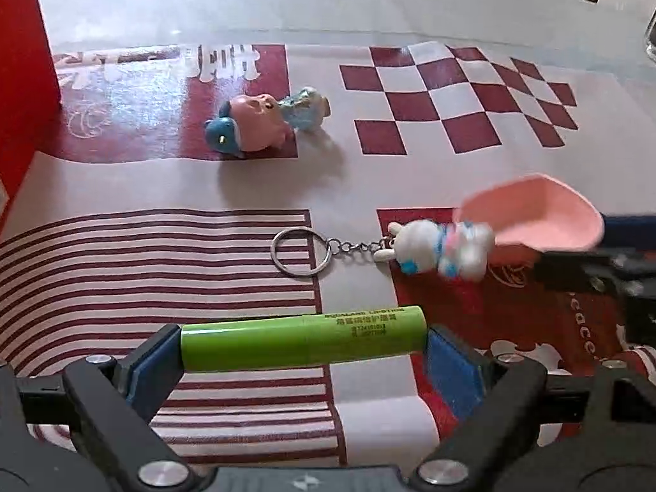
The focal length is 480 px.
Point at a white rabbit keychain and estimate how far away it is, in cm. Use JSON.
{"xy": [453, 249], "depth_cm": 20.1}
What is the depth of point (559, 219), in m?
0.213
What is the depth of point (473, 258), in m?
0.194
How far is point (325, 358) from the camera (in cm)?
14.0
